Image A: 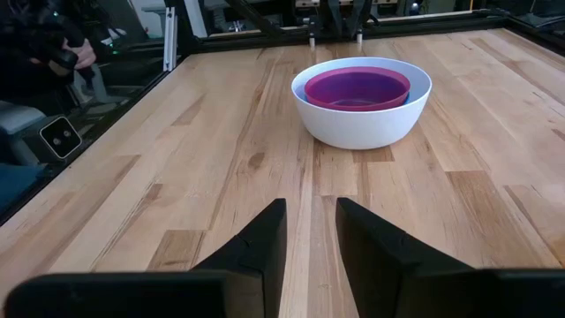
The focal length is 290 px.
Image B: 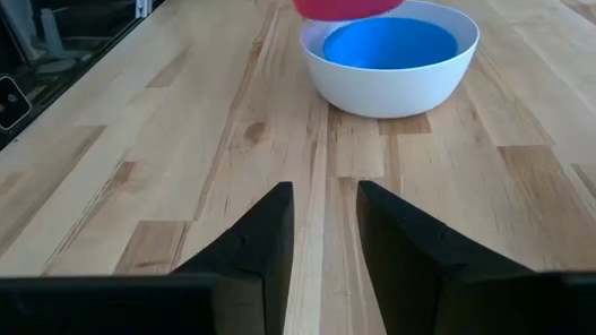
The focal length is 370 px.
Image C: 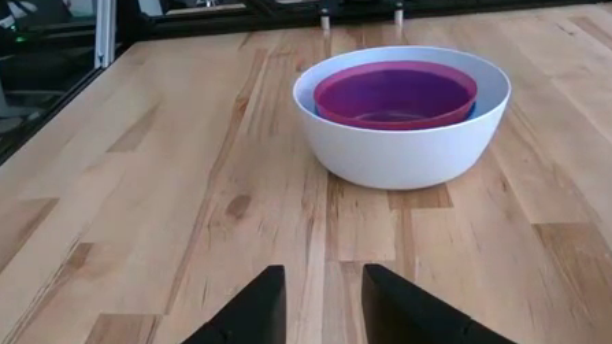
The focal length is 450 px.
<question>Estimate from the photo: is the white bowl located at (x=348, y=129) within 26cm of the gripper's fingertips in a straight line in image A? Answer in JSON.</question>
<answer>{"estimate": true}</answer>
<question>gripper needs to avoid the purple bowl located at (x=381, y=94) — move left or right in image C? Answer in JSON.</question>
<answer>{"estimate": "left"}</answer>
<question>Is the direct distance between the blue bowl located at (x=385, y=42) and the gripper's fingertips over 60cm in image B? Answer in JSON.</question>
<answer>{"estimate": false}</answer>
